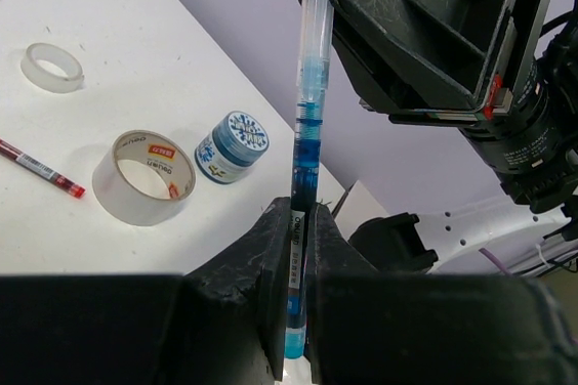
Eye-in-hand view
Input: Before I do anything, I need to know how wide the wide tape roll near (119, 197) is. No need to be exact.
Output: Approximately 82 millimetres
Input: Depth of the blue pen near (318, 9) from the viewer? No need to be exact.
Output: Approximately 135 millimetres
